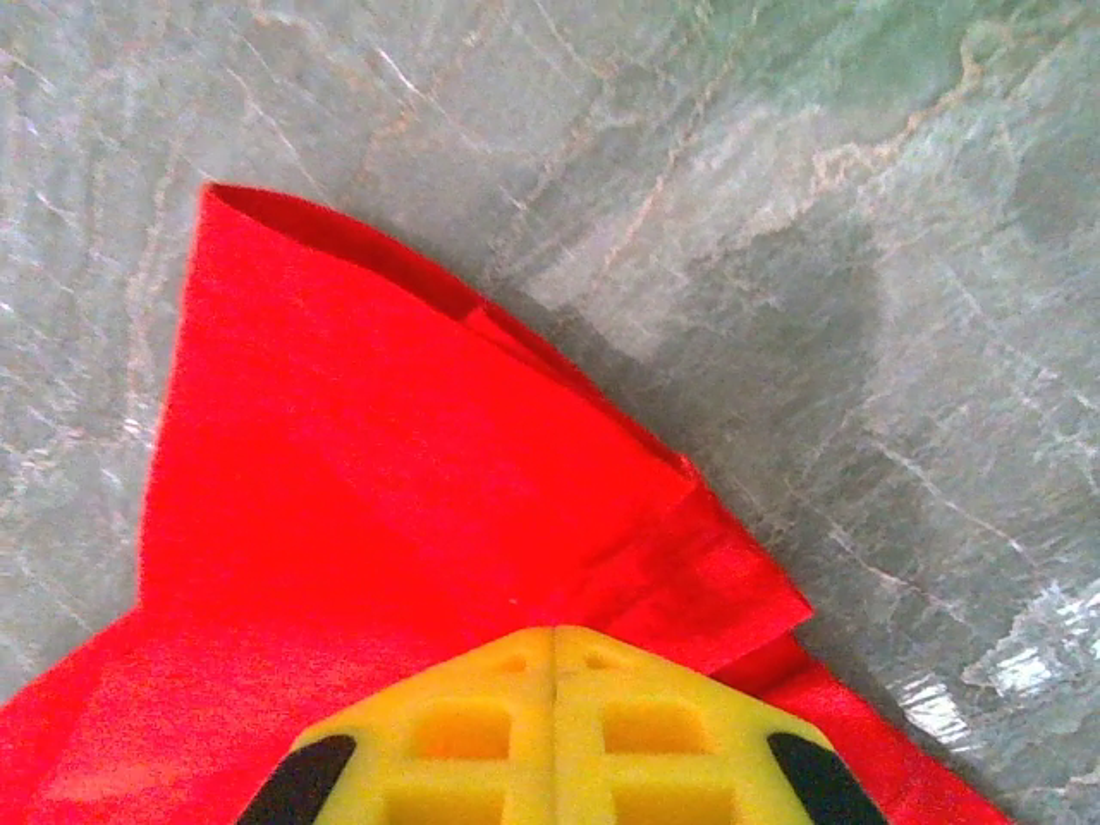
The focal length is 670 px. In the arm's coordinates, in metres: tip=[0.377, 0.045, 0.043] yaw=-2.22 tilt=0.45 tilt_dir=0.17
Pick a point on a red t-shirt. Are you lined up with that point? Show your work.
Red t-shirt: pixel (378, 516)
Going straight down, the gripper lands at: (592, 610)
Gap right in the image: about -0.039 m
Gap up in the image: about 0.012 m
Image right, in the arm's axes = (cos(yaw), sin(yaw)) = (cos(-2.22), sin(-2.22)) = (-0.605, -0.797)
Image up, in the arm's axes = (-sin(yaw), cos(yaw)) = (0.797, -0.605)
Move = gap right * image right + gap up * image up = -0.039 * (-0.605, -0.797) + 0.012 * (0.797, -0.605) = (0.033, 0.024) m
Target = tip + move = (0.377, 0.045) + (0.033, 0.024) = (0.410, 0.069) m
Distance to move = sqrt(0.033^2 + 0.024^2) = 0.041 m
Lined up (within 0.02 m)? 0.041 >= 0.02, so no
